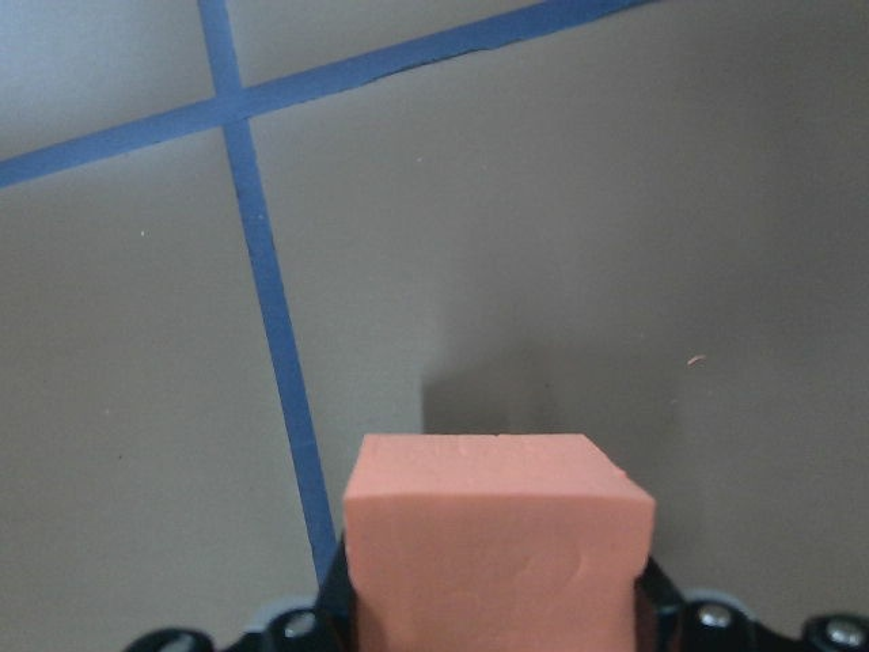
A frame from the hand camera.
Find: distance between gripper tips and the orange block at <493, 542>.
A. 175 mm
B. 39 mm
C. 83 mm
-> B
